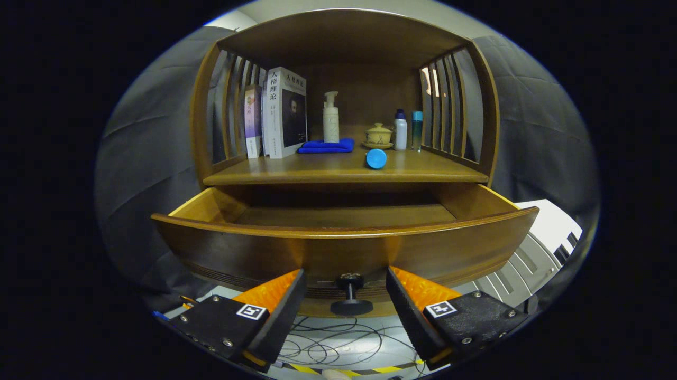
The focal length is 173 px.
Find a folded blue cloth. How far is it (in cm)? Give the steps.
Pixel: (326, 145)
Opposite edges: (300, 148), (353, 144)
Size in the image = sqrt((353 - 300)**2 + (148 - 144)**2) = 53 px
Actual size ~ 13.3 cm
Distance = focal length * actual size / size in the image = 173 * 13.3 / 53 = 43.4 cm
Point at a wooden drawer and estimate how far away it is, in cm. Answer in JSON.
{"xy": [344, 231], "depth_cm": 11.9}
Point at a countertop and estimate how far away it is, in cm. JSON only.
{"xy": [296, 171], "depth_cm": 25.4}
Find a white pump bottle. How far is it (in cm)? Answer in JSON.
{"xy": [331, 119], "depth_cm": 42.2}
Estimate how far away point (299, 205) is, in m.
0.378
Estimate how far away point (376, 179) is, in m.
0.238
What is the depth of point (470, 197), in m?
0.259
